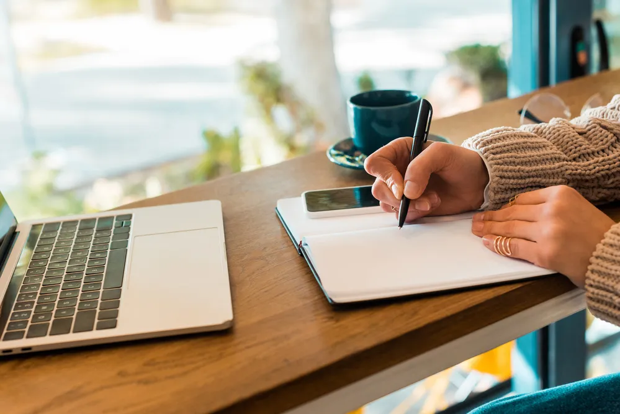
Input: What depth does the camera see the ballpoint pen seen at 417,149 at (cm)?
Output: 92.6
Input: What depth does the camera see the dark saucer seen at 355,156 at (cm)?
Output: 109.0
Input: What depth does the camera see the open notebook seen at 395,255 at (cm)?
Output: 86.3
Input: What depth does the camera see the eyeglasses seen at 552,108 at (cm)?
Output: 115.5
